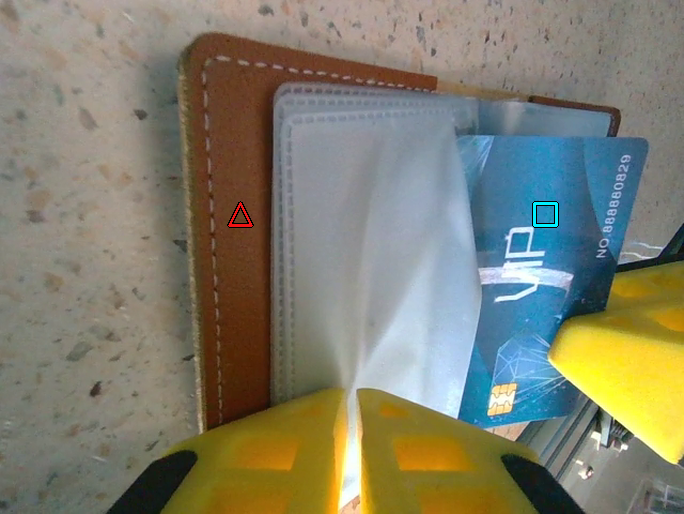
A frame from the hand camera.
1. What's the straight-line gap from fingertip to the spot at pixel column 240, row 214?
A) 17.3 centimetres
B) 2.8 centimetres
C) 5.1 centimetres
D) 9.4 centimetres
C) 5.1 centimetres
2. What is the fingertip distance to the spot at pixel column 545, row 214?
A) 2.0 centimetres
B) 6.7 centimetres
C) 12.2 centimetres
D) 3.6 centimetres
B) 6.7 centimetres
